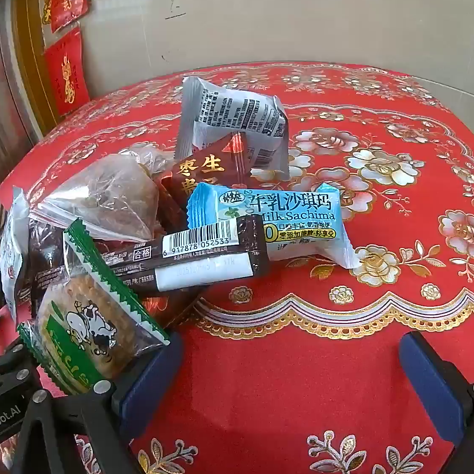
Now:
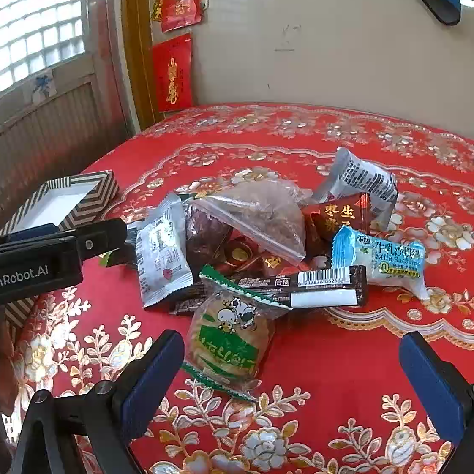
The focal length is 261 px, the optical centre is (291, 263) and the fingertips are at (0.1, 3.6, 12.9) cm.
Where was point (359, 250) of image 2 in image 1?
[225, 214]
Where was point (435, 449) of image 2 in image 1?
out of view
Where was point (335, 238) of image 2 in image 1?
[189, 205]
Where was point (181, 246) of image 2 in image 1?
[21, 271]
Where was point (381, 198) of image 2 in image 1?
[264, 133]
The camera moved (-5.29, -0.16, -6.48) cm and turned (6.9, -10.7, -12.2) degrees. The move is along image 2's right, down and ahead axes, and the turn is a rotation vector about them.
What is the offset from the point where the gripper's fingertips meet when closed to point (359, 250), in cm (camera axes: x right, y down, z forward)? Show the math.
In image 1: (225, 214)
Lens distortion: small
Corrected for the turn = (225, 214) rotated by (-6.9, 10.7, 12.2) degrees = (283, 239)
Disparity in x = 283 - 359 = -76 px
Pixels from centre = 283 - 291 = -8 px
Depth = (focal length * move right - pixels from centre * move ahead) / disparity = (261 * (-5.29) - (-8) * (-6.48)) / (-76) = (-1380.69 - 51.84) / (-76) = -1432.53 / (-76) = 18.8 cm
Right of the camera = (x - centre x) * depth / focal length = (359 - 291) * 18.8 / 261 = 4.9 cm
Down from the camera = (y - centre y) * depth / focal length = (250 - 263) * 18.8 / 261 = -0.9 cm
From the fingertips = (right, down, depth) - fingertips = (4.9, -0.9, 18.8) - (0.1, 3.6, 12.9) = (4.8, -4.5, 5.9) cm
Between the fingers? no
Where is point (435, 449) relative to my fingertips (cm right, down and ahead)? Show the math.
In image 1: out of view, so can't triangulate
Estimated depth ≈ 11.4 cm
Right of the camera ≈ 9.1 cm
Down from the camera ≈ 11.7 cm
From the fingertips = (right, down, depth) - fingertips = (9.1, 11.7, 11.4) - (0.1, 3.6, 12.9) = (9.0, 8.1, -1.5) cm
Between the fingers? no
